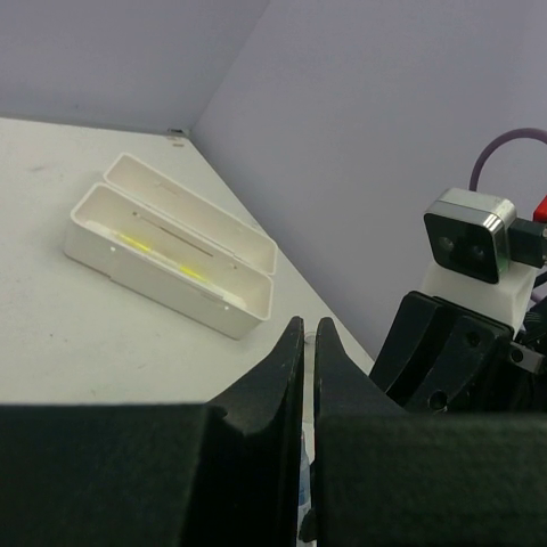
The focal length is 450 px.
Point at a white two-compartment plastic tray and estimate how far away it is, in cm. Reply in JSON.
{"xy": [139, 228], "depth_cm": 60.4}
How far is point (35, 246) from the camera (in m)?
0.513
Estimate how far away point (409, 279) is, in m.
0.804
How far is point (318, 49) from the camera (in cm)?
82.0
